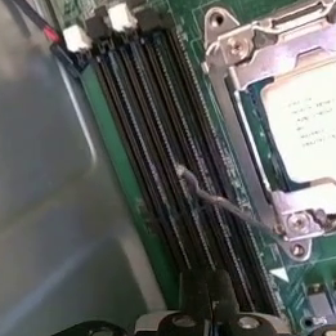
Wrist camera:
1. What's the z-distance of the surface at x=290, y=99 from the camera? Measure in cm. Leave out the unit.
17.9
2. Measure the straight-line distance from the metal-framed socket at x=242, y=127 to the surface at x=296, y=212. Measure in cm. Leave out the unit.
3.8
3. What's the distance from my viewpoint to the metal-framed socket at x=242, y=127? Measure in cm. Leave out the unit.
19.1
